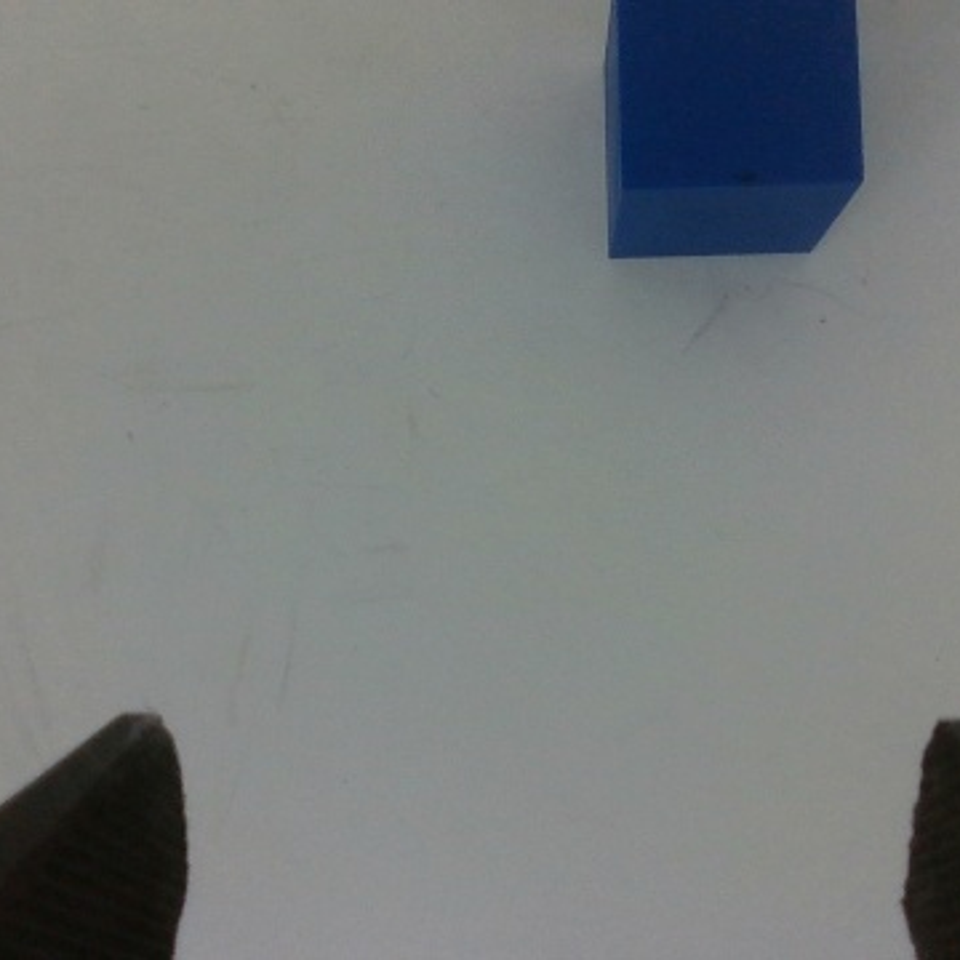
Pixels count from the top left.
### If the end effector wanted to touch the blue cube, how should it shift along each of its own axes? No need to be exact.
right by 5 centimetres, then up by 6 centimetres, then forward by 16 centimetres

